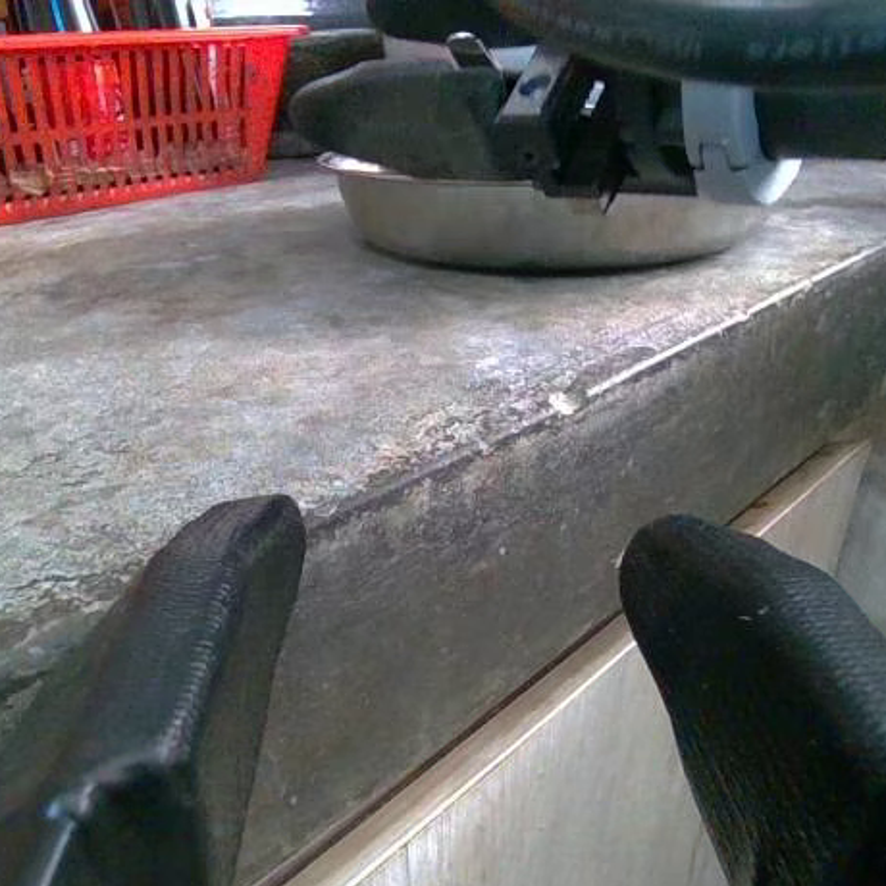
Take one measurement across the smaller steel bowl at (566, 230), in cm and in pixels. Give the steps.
Physical size ≈ 13.4 cm
Endpoints: (346, 204), (724, 249)
Apparent size = √((724 - 346)² + (249 - 204)²) = 381 px
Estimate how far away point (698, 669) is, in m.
0.082
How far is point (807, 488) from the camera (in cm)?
30.1
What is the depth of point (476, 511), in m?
0.161
